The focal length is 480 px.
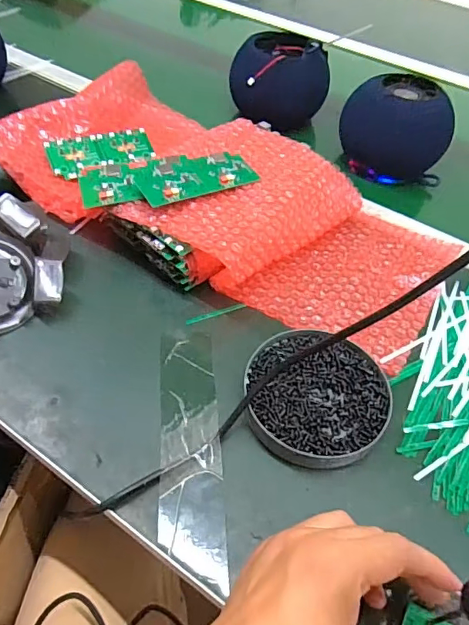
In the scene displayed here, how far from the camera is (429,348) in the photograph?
0.430m

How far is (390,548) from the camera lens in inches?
10.18

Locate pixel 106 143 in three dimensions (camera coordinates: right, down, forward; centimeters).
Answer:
(-14.6, -19.3, 54.9)

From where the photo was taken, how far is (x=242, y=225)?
426mm

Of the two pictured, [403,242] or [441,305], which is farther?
[403,242]

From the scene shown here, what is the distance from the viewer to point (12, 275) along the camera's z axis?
42.4 cm

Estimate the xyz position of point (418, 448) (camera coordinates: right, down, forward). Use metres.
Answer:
(0.141, 0.105, 0.368)

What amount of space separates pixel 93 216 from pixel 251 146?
0.185m

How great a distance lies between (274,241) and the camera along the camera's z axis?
0.438 metres

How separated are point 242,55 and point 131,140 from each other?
0.208 metres

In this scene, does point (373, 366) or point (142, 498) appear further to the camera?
point (373, 366)

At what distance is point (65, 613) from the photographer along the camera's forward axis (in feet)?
1.334

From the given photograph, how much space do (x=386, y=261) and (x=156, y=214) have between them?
0.785 feet

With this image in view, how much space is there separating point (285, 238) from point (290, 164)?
0.312 feet

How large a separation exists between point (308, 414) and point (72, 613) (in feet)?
0.877

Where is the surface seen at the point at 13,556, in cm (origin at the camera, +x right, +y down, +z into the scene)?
(-20.9, 23.0, 45.2)

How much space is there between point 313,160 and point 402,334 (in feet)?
0.680

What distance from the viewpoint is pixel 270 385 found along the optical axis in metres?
0.372

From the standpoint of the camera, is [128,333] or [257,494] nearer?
[257,494]

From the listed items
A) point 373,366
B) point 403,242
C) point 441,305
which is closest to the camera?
point 373,366

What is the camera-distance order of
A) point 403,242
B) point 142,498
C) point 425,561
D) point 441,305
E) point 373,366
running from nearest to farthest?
point 425,561
point 142,498
point 373,366
point 441,305
point 403,242

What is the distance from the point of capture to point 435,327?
448mm

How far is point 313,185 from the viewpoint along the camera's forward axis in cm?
47.9
